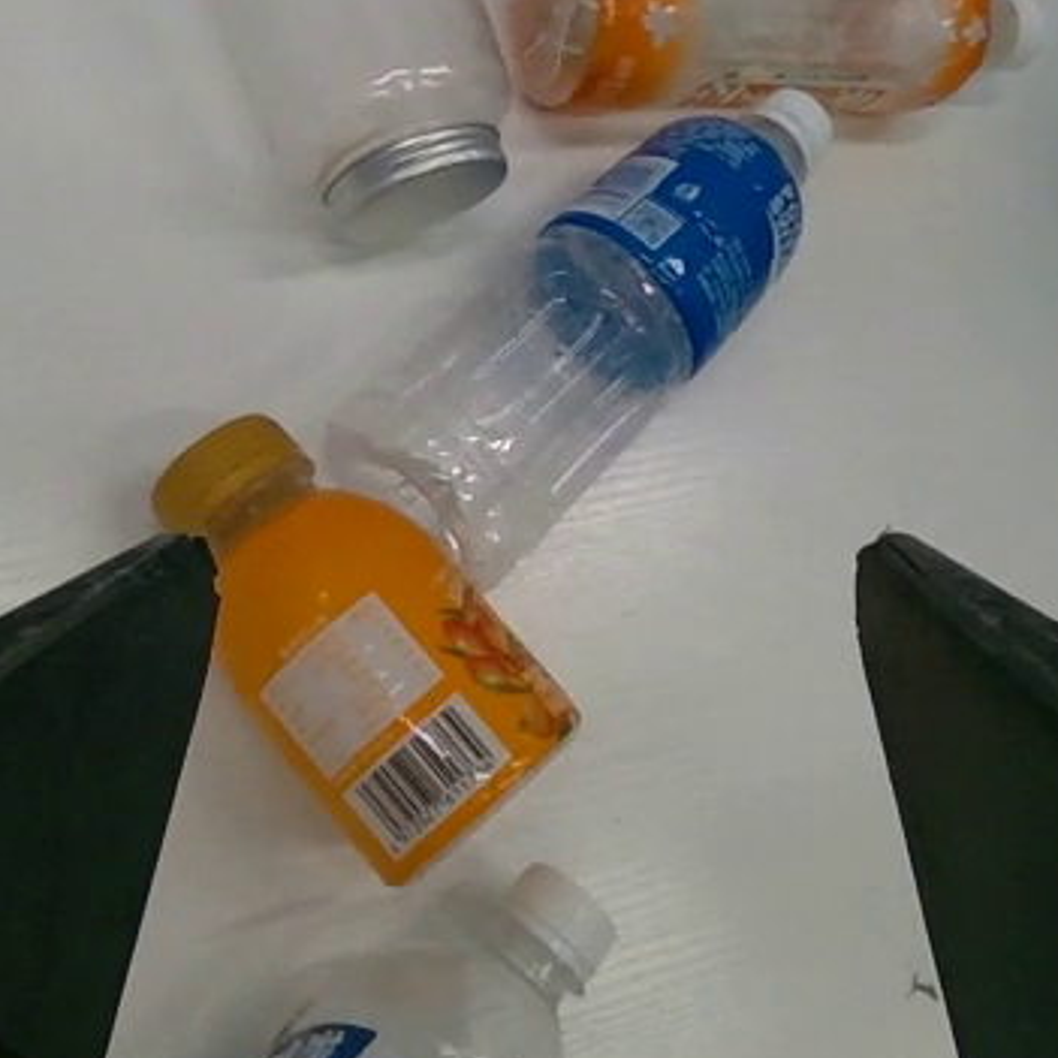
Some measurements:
<question>Which way along the image's horizontal axis does the white cap @ (568, 923) need to go to meet the orange juice bottle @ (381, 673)? Reply with left or right.</question>
<answer>Left.</answer>
<question>Which way does the orange juice bottle have to go in the picture to reach the white cap @ (568, 923)? Up or down?</question>
<answer>Down.</answer>
<question>In the robot's view, is the orange juice bottle wider than 3 centimeters? Reply YES or NO.</question>
<answer>YES.</answer>
